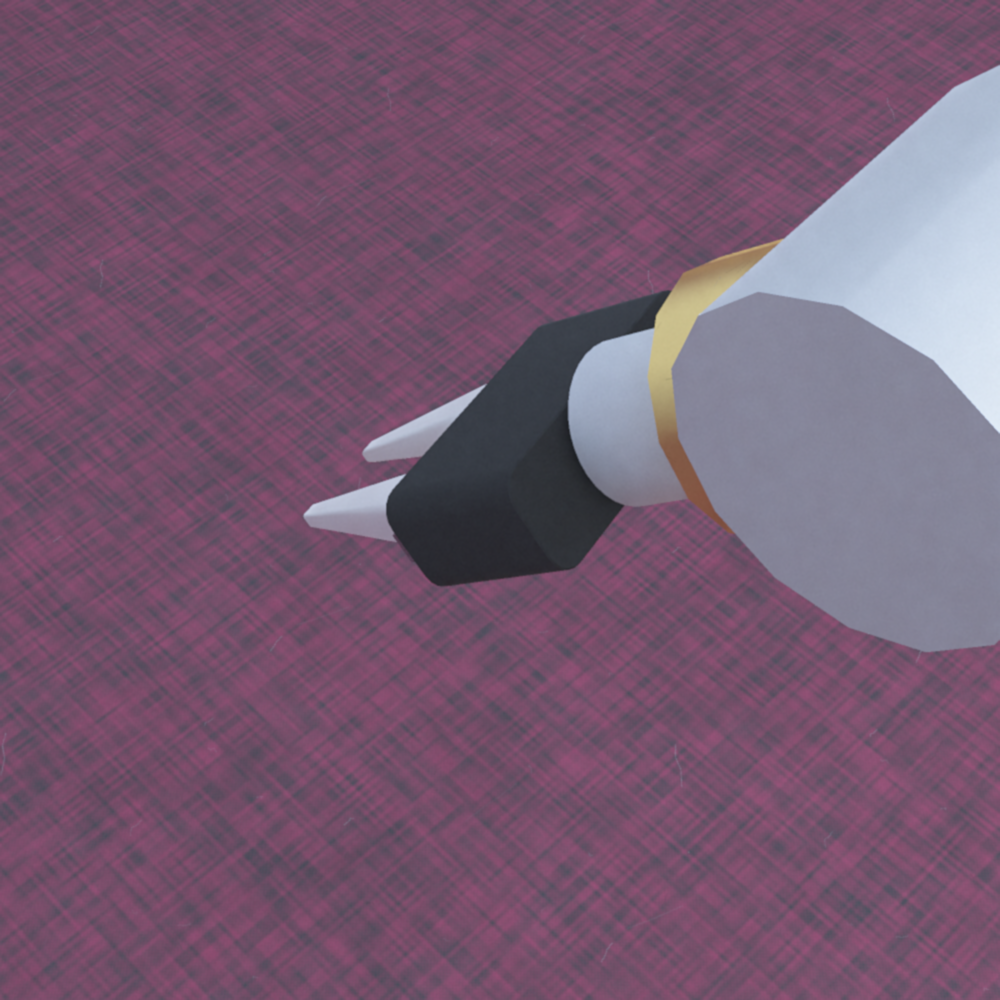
distance camera to the spot at pixel [506, 537]: 49 cm.
Euclidean the spot at pixel [905, 250]–the spot at pixel [626, 297]: 80 cm.
measured depth of the spot at pixel [958, 214]: 39 cm.
the spot at pixel [199, 345] depth estimate: 115 cm.
